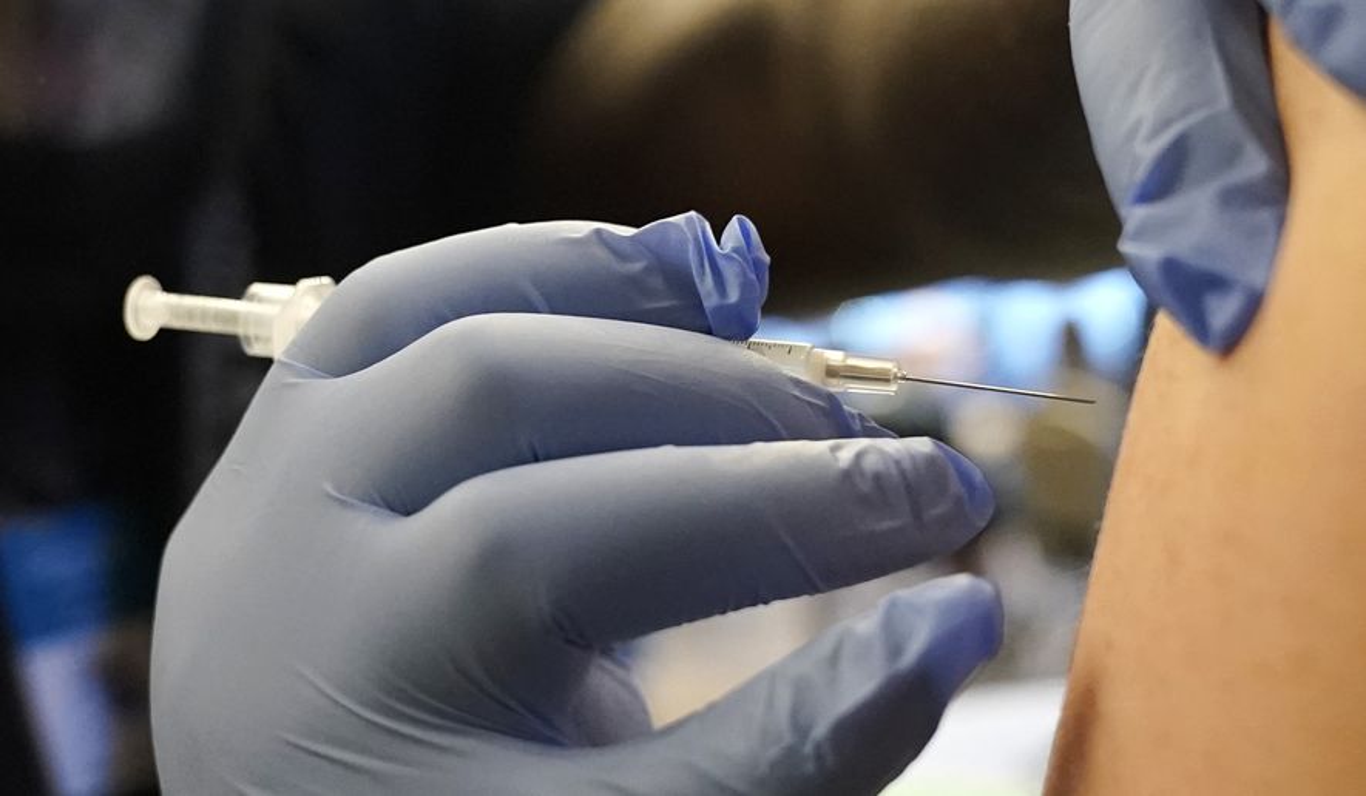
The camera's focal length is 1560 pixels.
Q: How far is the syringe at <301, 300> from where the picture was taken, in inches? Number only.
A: 7.9
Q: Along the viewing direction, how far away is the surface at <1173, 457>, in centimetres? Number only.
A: 14.2
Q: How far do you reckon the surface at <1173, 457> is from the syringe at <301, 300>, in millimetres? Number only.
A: 111
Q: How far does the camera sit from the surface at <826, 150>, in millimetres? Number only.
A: 248
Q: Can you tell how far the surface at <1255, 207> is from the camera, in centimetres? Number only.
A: 13.6
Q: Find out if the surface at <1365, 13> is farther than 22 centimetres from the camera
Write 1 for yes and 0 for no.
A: 0
